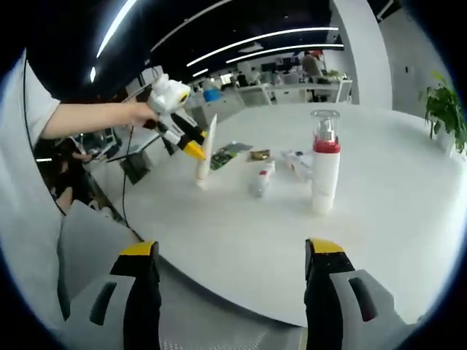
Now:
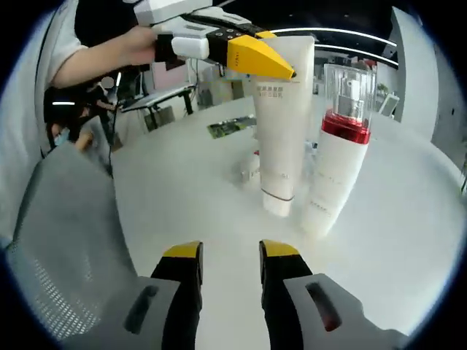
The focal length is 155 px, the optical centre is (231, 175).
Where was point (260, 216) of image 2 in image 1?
[283, 215]
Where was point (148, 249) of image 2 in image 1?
[213, 270]
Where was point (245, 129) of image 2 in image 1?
[237, 155]
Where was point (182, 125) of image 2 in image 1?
[174, 164]
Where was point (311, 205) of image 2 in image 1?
[316, 196]
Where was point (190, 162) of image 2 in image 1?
[206, 194]
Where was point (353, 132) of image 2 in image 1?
[331, 148]
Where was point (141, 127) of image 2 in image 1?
[124, 174]
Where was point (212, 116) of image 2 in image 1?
hidden
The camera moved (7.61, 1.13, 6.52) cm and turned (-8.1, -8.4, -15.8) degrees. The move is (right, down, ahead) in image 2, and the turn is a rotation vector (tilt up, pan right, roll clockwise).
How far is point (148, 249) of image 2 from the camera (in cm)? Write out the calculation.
Match in image 1: (213, 270)
Lens distortion: too large to triangulate
Depth ≈ 16.1 cm
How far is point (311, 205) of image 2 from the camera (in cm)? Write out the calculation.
Match in image 1: (316, 196)
Lens distortion: too large to triangulate
Depth ≈ 12.7 cm
